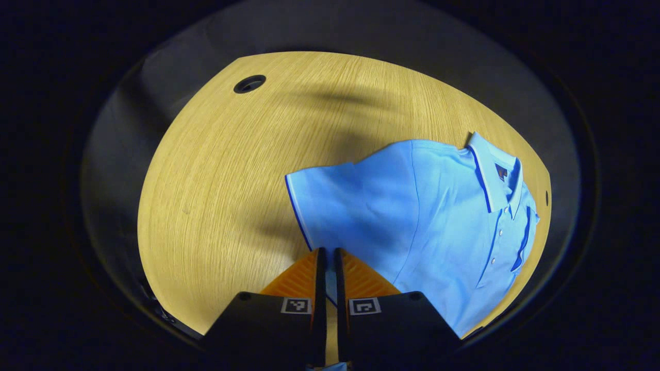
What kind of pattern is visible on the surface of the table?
A wood grain pattern
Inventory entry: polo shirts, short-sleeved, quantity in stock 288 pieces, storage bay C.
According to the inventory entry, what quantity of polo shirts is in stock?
288 pieces
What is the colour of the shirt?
The shirt is light blue.
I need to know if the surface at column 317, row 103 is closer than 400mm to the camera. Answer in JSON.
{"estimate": true}
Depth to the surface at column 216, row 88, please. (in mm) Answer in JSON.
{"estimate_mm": 189}
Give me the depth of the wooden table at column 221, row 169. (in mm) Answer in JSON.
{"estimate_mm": 158}
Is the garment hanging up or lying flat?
The garment is lying flat on the table.
